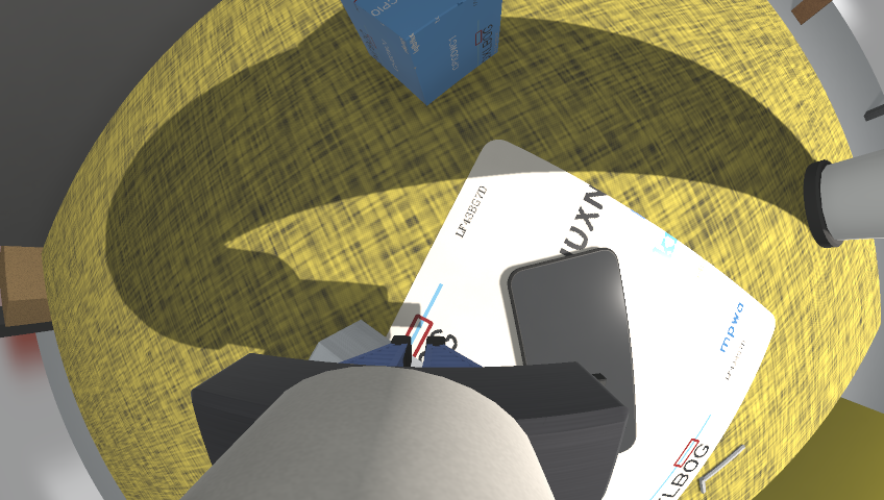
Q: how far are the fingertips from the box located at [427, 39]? 6 inches.
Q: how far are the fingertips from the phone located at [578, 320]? 4 inches.
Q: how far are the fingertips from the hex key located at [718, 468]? 12 inches.
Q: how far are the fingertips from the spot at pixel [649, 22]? 12 inches.
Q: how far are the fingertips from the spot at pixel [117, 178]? 16 inches.
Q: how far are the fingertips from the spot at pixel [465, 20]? 7 inches.
